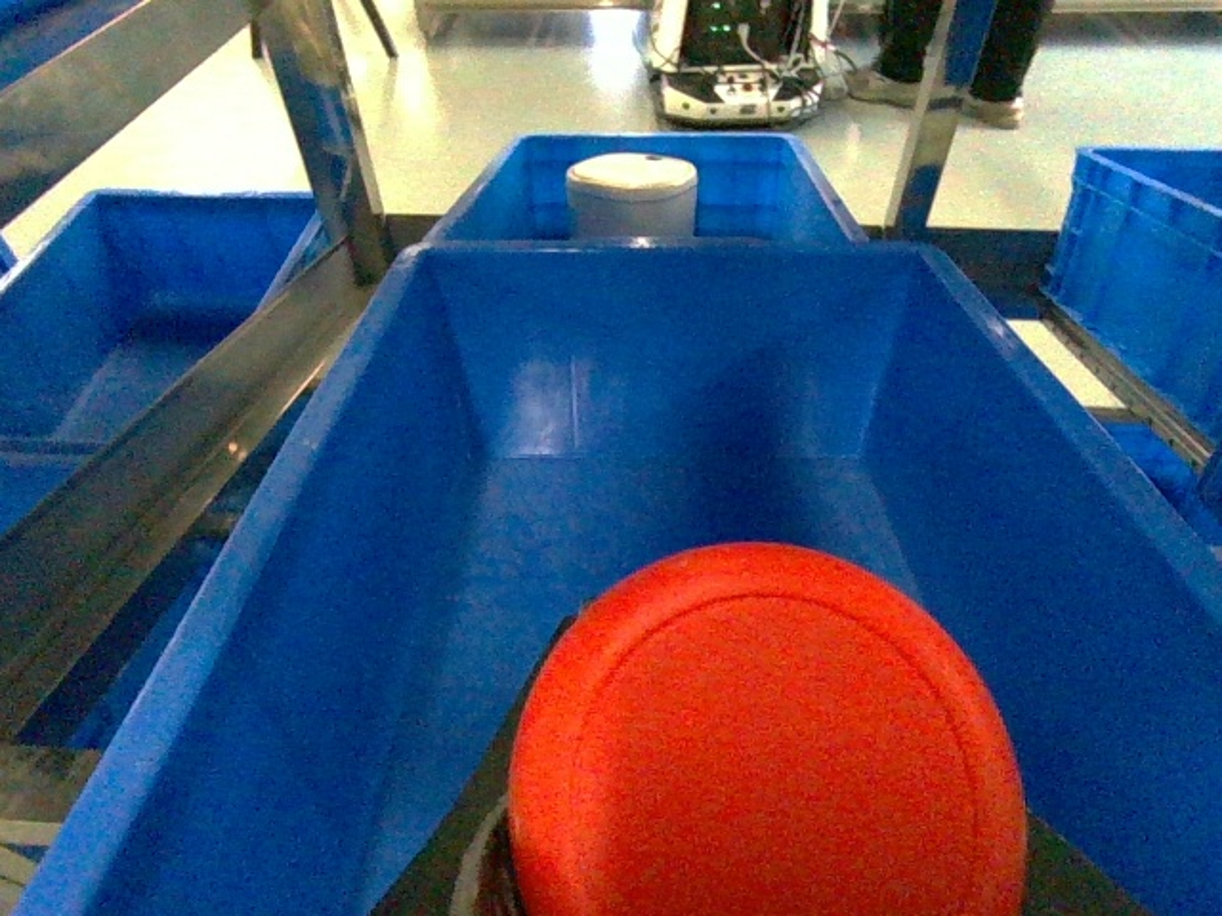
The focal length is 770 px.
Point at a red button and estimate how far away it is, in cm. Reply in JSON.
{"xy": [768, 733], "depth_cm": 6.1}
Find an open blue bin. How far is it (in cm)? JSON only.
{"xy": [346, 479], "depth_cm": 35.2}
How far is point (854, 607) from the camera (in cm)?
6.5
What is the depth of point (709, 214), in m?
0.941
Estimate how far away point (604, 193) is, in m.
0.815
